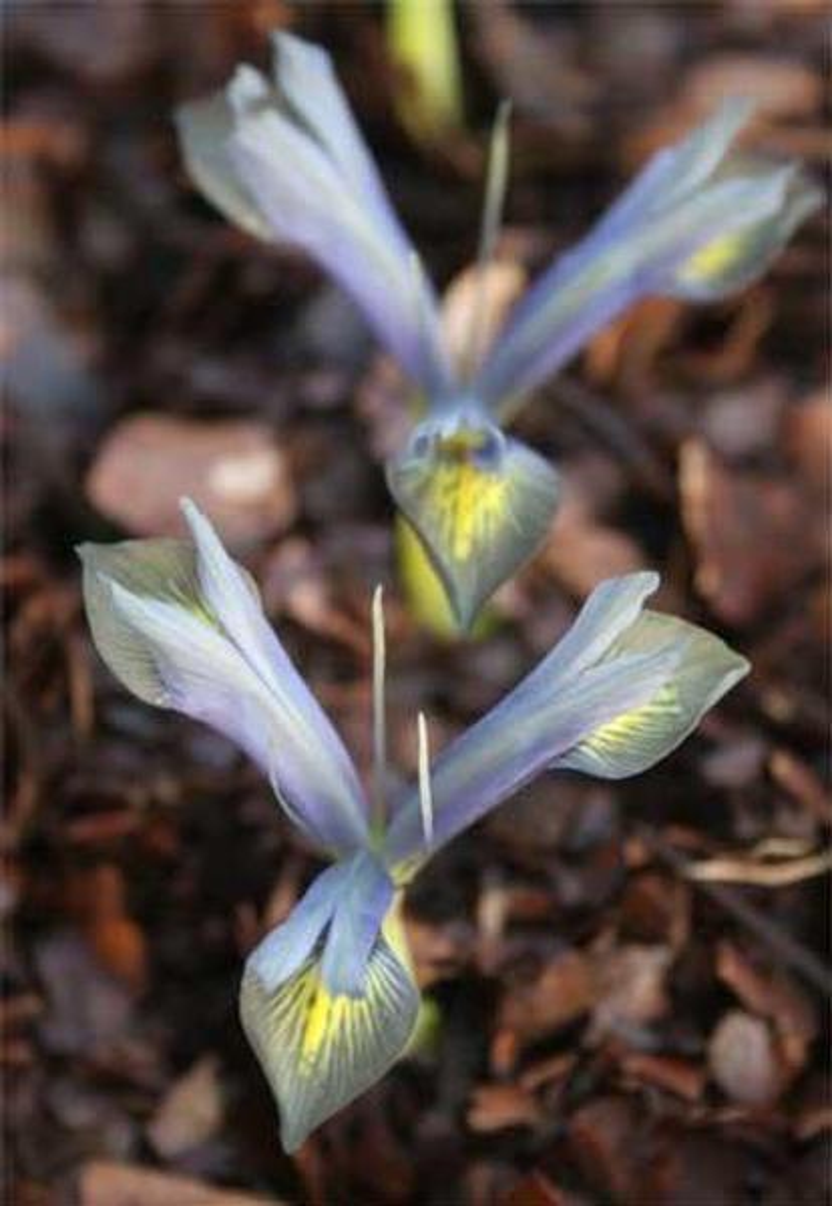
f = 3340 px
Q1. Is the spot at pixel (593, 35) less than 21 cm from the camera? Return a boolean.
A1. False

